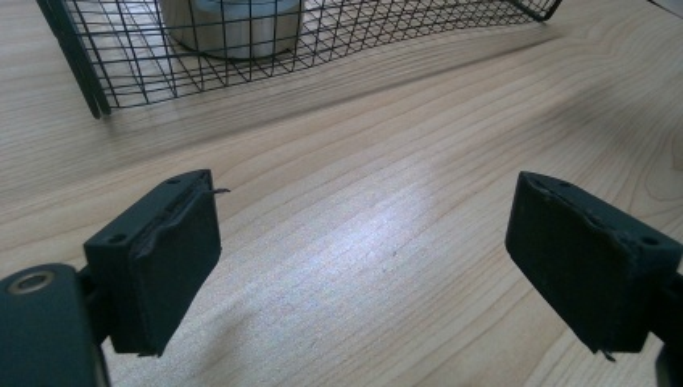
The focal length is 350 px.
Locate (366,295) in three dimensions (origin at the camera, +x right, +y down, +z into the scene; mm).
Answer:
(10, 40, 138)

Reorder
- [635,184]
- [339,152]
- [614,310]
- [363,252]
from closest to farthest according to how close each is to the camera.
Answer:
[614,310] < [363,252] < [339,152] < [635,184]

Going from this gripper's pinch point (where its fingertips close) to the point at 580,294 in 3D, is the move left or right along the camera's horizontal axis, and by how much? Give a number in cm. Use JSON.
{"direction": "right", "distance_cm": 3.7}

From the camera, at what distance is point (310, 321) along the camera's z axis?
128mm

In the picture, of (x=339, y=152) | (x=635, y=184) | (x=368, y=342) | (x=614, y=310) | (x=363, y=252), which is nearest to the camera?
(x=614, y=310)

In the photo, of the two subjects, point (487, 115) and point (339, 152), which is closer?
point (339, 152)

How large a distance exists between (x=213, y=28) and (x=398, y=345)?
0.183 m

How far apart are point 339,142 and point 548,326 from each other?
126mm

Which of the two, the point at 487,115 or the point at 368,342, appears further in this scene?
the point at 487,115

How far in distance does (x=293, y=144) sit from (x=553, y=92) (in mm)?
200

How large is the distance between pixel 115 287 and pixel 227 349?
0.205 feet

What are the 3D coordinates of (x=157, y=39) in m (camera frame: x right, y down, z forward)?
(-0.112, -0.093, 0.210)

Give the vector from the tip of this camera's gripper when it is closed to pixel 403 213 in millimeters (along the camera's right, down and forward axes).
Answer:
(19, 7, 53)

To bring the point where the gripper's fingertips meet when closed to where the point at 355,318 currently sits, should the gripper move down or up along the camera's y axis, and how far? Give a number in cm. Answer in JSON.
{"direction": "down", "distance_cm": 4.5}

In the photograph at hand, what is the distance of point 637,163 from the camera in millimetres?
219

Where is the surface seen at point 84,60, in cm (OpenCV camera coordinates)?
(-10.3, -5.3, 13.9)

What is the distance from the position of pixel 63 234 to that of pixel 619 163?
0.294m

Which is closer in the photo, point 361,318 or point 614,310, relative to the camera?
point 614,310

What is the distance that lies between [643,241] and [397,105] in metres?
0.168

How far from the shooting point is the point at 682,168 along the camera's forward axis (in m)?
0.224

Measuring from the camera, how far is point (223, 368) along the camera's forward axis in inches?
4.52

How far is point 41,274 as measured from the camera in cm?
6.4

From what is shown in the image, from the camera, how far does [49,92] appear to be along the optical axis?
0.173 meters

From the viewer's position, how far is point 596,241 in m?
0.063

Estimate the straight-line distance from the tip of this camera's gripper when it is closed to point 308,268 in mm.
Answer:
47

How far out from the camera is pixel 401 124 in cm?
20.3

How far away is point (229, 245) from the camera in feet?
0.462
